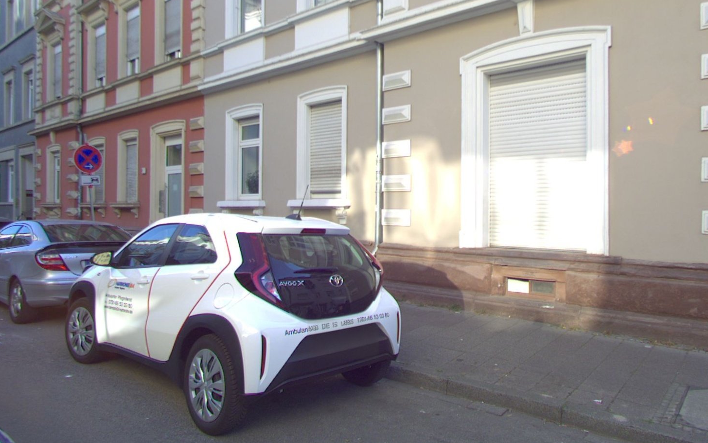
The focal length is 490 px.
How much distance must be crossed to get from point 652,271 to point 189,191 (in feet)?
32.4

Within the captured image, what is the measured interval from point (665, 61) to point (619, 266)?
2286mm

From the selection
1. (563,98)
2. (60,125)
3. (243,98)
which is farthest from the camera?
(60,125)

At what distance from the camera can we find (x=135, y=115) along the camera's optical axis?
1390 centimetres

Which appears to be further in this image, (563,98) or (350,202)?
(350,202)

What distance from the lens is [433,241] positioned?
7.17 m

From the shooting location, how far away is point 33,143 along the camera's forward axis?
63.9 ft

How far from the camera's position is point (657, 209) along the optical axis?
5.21 metres

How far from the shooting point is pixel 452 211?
274 inches

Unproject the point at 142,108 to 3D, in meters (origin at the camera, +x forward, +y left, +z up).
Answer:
(13.52, 5.79, 3.01)

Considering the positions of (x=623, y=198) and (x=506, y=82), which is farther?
(x=506, y=82)

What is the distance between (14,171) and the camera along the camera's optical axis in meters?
21.2

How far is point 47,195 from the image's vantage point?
18.2 metres

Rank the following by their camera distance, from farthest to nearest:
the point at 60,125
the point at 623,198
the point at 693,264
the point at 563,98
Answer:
the point at 60,125
the point at 563,98
the point at 623,198
the point at 693,264

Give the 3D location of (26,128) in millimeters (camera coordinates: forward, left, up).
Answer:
(20234, 13188, 3686)

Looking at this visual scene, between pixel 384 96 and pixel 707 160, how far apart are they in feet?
15.3

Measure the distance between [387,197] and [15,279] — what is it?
5241 millimetres

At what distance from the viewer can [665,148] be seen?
5131mm

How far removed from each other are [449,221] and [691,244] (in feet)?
9.78

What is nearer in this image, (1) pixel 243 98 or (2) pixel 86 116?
(1) pixel 243 98

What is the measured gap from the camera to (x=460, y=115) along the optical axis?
270 inches

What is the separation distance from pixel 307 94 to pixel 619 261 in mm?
6147

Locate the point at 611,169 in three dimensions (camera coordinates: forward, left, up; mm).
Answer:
(5493, -3017, 585)
